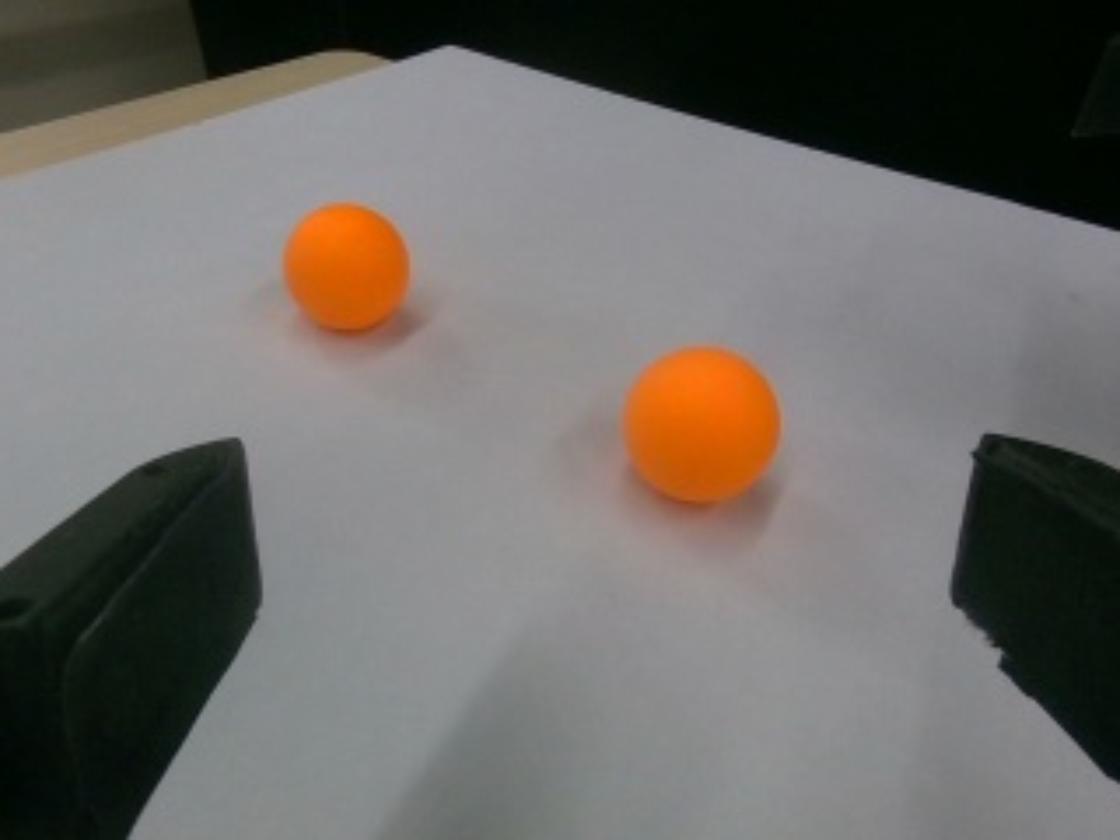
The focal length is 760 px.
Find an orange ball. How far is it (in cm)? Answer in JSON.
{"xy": [701, 418], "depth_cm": 18.1}
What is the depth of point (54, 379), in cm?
22.3
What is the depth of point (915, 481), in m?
0.219
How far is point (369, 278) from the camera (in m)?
0.234
